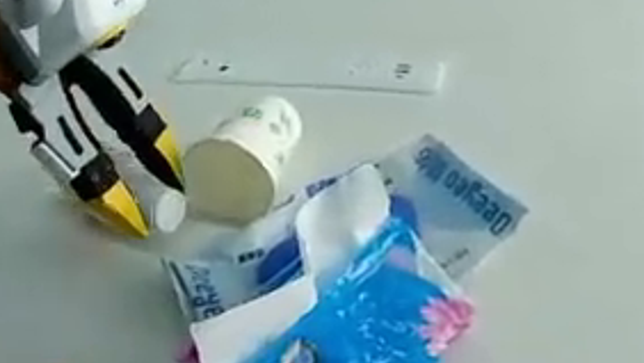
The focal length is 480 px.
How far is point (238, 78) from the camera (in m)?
0.523
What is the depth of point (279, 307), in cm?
18.7
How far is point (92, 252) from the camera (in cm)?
37.0
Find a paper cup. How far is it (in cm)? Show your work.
Location: (234, 167)
Endpoints: (201, 140), (282, 172)
Size in pixels = √((282 − 201)² + (172 − 140)²) = 87 px
Real size ≈ 6.1 cm
Depth = focal length × real size / size in pixels = 480 × 6.1 / 87 = 33.7 cm
